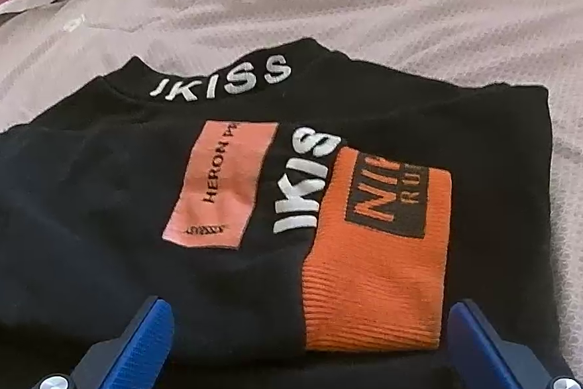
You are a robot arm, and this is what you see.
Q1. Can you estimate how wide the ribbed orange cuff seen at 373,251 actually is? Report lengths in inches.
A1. 2 inches

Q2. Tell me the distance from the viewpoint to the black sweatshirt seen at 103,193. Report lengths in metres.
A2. 0.19 metres

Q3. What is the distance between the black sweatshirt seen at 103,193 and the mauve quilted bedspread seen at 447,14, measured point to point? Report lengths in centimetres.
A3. 26 centimetres

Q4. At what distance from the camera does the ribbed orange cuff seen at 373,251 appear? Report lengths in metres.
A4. 0.15 metres

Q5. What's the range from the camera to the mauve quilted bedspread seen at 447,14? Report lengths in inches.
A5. 11 inches

